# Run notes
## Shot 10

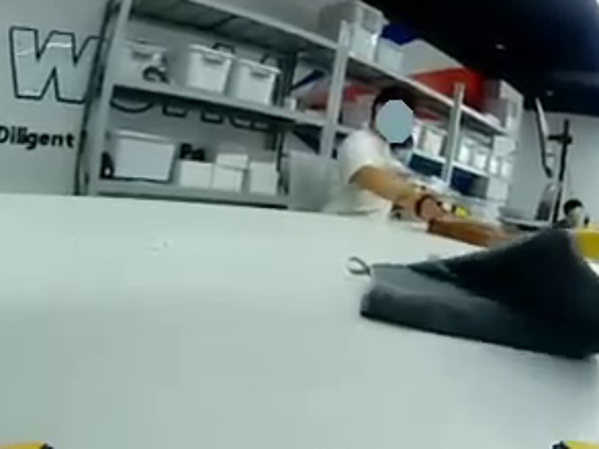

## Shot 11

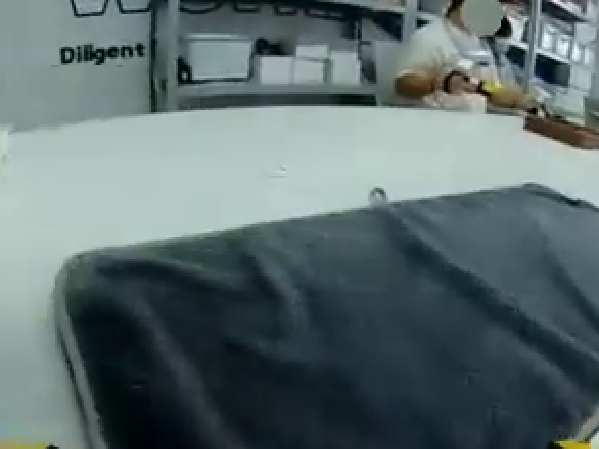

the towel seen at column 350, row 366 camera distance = 0.24 m
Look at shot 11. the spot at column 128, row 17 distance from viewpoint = 2.35 m
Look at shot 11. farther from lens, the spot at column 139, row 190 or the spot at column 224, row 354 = the spot at column 139, row 190
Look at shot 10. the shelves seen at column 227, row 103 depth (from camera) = 2.45 m
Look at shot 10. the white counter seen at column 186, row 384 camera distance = 0.25 m
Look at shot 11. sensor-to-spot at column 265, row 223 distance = 0.44 m
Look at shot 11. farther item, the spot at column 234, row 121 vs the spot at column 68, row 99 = the spot at column 68, row 99
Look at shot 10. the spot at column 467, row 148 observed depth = 4.49 m
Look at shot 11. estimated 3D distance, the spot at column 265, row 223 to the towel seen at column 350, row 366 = 0.22 m
